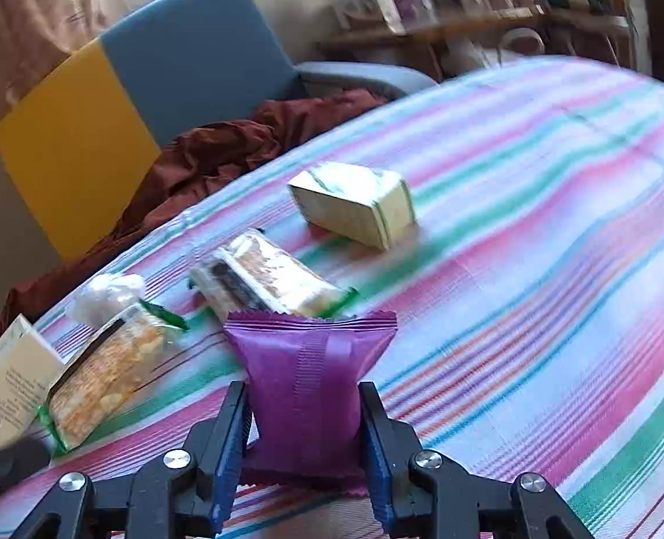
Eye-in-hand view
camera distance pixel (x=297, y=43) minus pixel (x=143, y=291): 76.4 cm
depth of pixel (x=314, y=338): 10.4 cm
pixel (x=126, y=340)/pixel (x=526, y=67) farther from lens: Pixel (x=526, y=67)
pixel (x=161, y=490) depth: 5.8 cm
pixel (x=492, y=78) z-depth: 33.9 cm
